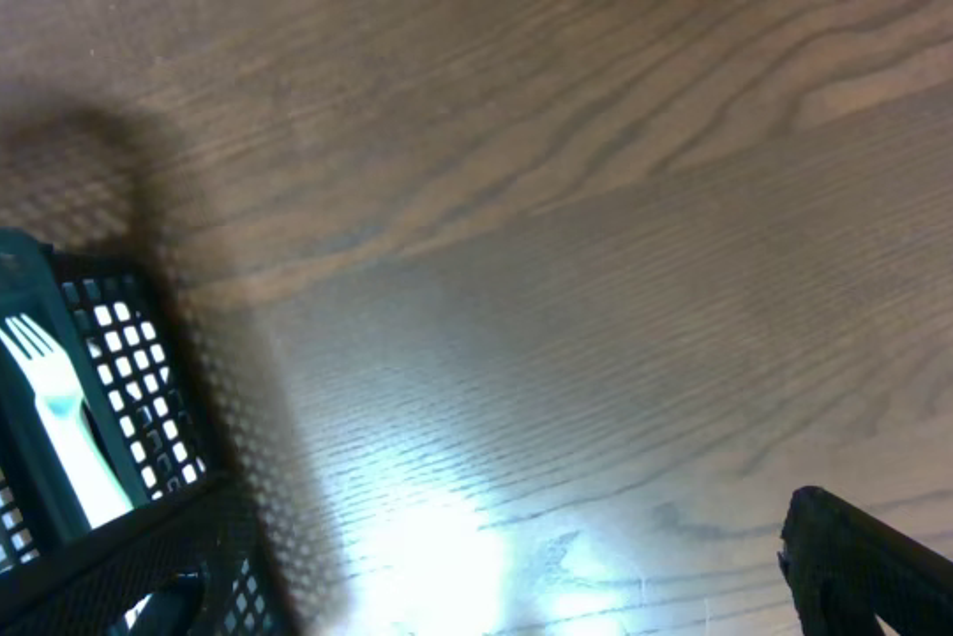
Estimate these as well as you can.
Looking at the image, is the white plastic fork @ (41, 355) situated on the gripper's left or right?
Left
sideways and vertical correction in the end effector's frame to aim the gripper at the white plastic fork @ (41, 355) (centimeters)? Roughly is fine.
Left: 24 centimeters and down: 7 centimeters
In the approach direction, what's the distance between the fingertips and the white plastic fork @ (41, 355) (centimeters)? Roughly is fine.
18 centimeters
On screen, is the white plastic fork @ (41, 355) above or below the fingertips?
Above
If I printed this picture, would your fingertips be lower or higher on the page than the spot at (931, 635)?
Higher
